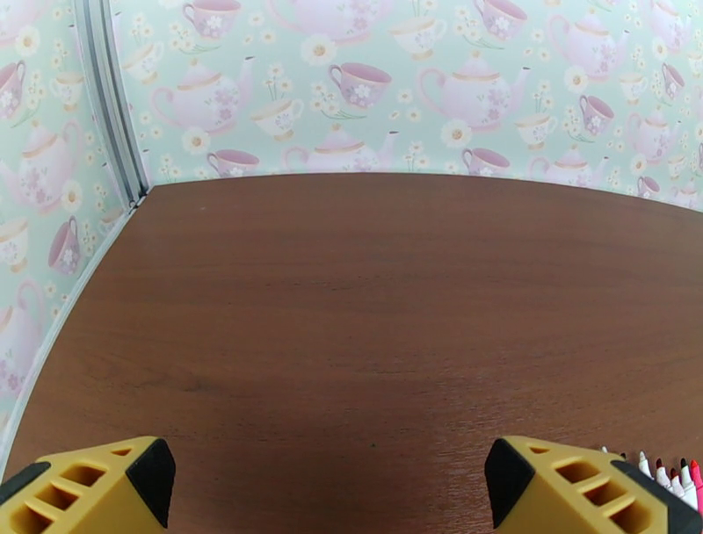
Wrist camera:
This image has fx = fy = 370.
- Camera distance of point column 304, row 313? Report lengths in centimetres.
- approximately 25.8 cm
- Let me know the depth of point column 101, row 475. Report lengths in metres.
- approximately 0.068 m
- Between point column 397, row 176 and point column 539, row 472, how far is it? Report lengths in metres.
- approximately 0.371 m
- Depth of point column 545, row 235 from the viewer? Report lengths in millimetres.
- approximately 317 mm
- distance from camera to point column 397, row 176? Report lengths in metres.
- approximately 0.401 m
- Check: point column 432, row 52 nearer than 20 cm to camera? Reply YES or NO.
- NO
